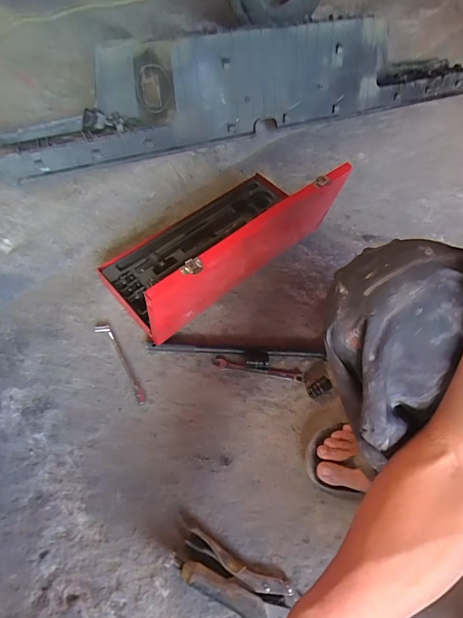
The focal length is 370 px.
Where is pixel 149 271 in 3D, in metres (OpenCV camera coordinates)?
(-0.158, -0.072, 0.708)

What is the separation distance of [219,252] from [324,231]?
0.389 m

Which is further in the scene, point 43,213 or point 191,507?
point 43,213

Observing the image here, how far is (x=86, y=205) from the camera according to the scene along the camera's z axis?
77.2 centimetres

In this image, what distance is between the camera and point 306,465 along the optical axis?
563 millimetres

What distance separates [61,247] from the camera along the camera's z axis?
2.411 ft

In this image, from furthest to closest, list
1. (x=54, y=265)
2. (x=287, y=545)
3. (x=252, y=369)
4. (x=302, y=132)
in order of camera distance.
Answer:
1. (x=302, y=132)
2. (x=54, y=265)
3. (x=252, y=369)
4. (x=287, y=545)

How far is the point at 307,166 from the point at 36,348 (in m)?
0.774

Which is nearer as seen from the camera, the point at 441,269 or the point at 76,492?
the point at 441,269

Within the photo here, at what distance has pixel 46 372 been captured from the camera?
2.067ft

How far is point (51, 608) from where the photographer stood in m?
0.477

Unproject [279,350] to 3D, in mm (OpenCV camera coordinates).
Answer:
(87, 77, 670)

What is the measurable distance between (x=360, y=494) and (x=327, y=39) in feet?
3.531

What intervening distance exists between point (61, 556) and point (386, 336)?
1.734ft

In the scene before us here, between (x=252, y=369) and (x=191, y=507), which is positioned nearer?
(x=191, y=507)

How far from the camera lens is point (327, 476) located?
538mm

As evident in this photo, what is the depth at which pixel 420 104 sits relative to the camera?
3.789 ft

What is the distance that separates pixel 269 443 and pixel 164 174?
2.080 ft

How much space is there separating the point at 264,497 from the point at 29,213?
688mm

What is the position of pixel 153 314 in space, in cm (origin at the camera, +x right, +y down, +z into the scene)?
(-11.2, 0.7, 52.3)

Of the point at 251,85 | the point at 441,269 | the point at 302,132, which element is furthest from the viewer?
the point at 302,132

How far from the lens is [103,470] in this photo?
0.562m

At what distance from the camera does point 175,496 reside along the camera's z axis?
54.7 cm
